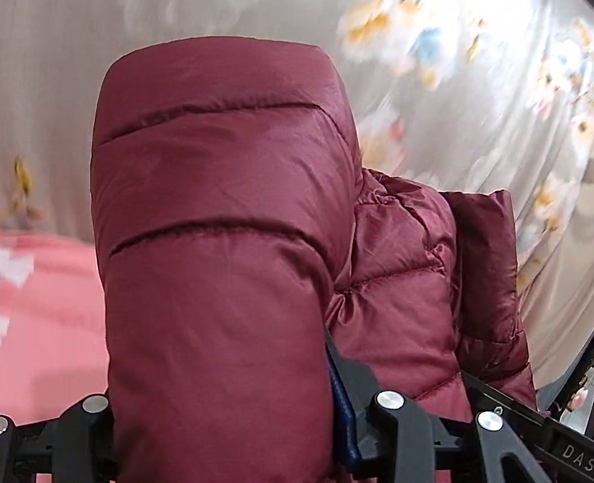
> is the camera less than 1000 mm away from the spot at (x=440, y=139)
Yes
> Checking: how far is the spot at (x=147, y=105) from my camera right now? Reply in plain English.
91 mm, roughly.
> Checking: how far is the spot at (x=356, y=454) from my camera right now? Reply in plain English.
The camera is 65 mm from the spot at (x=356, y=454).
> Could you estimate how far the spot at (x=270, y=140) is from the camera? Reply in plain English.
I'd estimate 92 mm.
